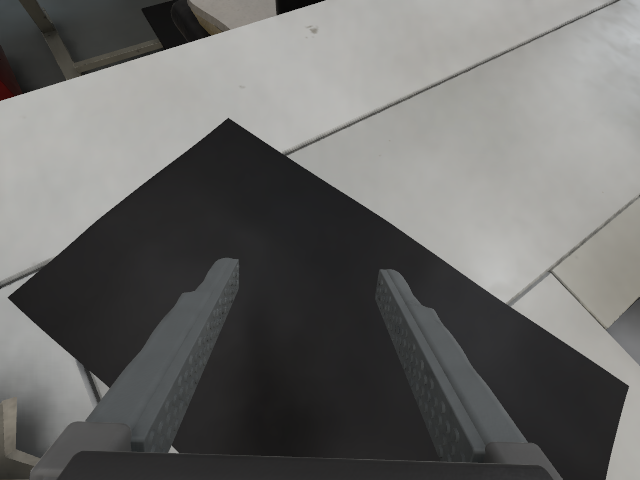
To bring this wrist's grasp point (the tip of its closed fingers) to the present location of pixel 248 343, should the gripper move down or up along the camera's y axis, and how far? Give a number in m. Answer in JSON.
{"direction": "down", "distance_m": 0.046}

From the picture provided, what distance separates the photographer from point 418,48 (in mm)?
351

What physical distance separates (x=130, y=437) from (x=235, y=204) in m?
0.196

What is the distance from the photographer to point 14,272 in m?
0.214

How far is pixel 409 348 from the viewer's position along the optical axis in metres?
0.115

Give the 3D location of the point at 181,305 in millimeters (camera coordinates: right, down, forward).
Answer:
(-49, 23, 116)

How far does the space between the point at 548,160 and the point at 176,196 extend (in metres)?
0.326

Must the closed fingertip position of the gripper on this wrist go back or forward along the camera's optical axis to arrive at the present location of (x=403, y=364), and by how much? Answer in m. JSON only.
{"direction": "back", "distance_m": 0.048}

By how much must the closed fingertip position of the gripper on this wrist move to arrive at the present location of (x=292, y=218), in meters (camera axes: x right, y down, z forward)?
(-0.015, -0.036, 0.083)

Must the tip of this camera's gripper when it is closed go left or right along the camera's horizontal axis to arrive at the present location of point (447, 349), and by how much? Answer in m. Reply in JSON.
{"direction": "right", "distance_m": 0.047}

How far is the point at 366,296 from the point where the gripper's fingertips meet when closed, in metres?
0.076

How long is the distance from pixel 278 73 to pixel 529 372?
0.321 metres

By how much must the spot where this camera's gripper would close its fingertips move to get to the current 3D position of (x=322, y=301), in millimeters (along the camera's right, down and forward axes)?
(7, 22, 58)

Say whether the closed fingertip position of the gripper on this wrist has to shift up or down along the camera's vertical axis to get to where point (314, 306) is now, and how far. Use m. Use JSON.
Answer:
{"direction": "down", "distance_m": 0.025}

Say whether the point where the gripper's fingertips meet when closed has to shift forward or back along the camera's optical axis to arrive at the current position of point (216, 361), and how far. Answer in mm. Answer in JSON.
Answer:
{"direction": "forward", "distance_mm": 36}

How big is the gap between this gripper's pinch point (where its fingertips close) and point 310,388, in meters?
0.079

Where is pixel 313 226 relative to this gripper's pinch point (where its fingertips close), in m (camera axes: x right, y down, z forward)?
(0.001, -0.030, 0.082)

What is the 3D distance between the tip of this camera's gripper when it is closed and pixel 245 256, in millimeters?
82

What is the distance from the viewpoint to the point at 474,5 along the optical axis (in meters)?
0.395

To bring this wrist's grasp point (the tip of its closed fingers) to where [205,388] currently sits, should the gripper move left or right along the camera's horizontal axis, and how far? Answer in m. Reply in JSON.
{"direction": "left", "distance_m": 0.063}
